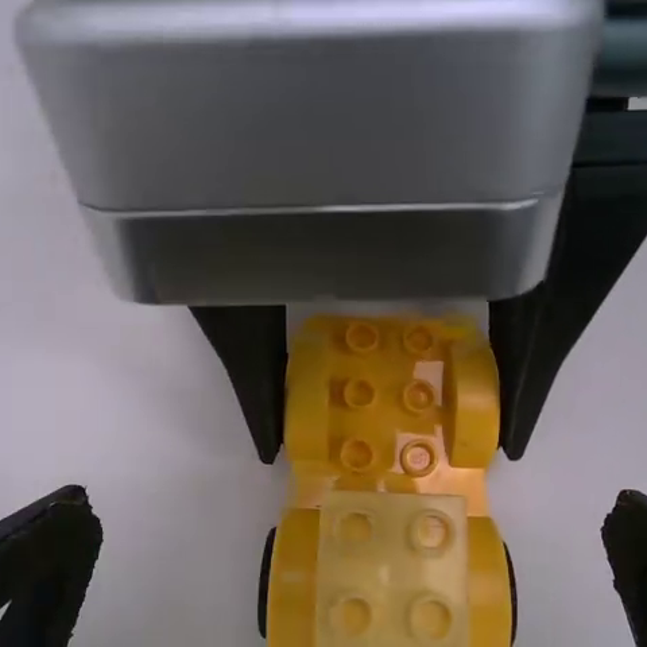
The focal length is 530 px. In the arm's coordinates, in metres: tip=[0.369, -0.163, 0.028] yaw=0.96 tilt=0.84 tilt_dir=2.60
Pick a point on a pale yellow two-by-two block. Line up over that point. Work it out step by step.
Pale yellow two-by-two block: at (392, 568)
Spot straight below the gripper: (357, 522)
Offset right in the picture: about 0.007 m
Offset up in the picture: about -0.010 m
Picture right, in the arm's axes = (cos(yaw), sin(yaw)) = (cos(0.96), sin(0.96)) = (0.574, 0.819)
Picture up, in the arm's axes = (-sin(yaw), cos(yaw)) = (-0.819, 0.574)
Move = offset right * picture right + offset up * picture up = 0.007 * (0.574, 0.819) + (-0.010) * (-0.819, 0.574) = (0.012, 0.000) m
Target = tip + move = (0.369, -0.163) + (0.012, 0.000) = (0.381, -0.163) m
Distance to move = sqrt(0.012^2 + 0.000^2) = 0.012 m
Lined up before the move (within 0.02 m)? 0.012 < 0.02, so yes
